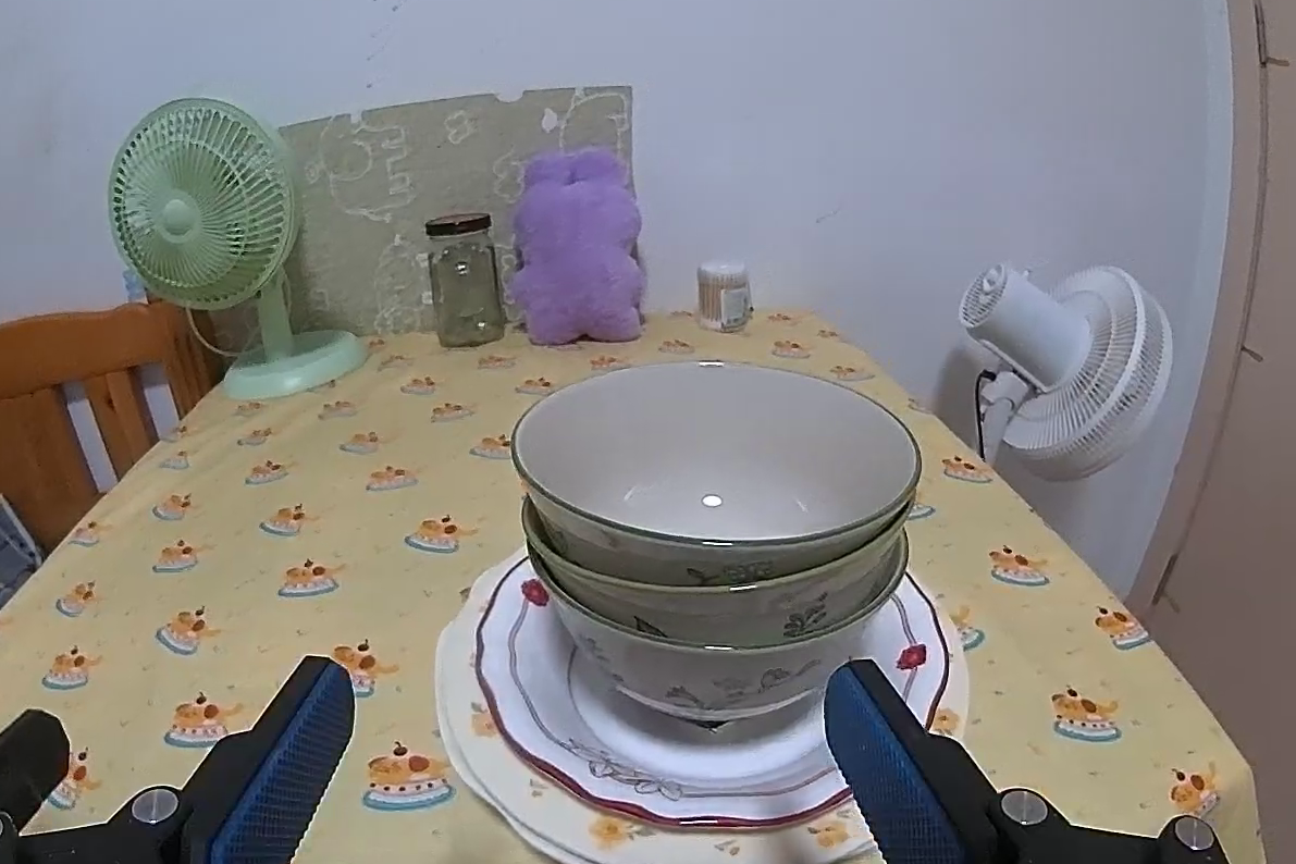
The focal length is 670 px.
Q: How far does the cream plate at [631, 749] lie from the point of view of this shot?
[a] 33.3cm
[b] 49.9cm
[c] 22.2cm
[d] 74.7cm
A: c
Q: How far does the white floor fan at [1084, 350] lie from the point of view of this shot?
[a] 31.2cm
[b] 61.4cm
[c] 43.7cm
A: b
Q: How far does the green fan at [201, 189] lie from the point of view of this shot?
[a] 84.1cm
[b] 146.7cm
[c] 48.3cm
A: c
Q: How far does the purple plush toy at [577, 219] lie from the point of view of this shot?
[a] 139.5cm
[b] 65.4cm
A: b
Q: How far does the small container at [461, 252] lie from the point of view of this shot?
[a] 66.3cm
[b] 140.9cm
[c] 31.2cm
A: a
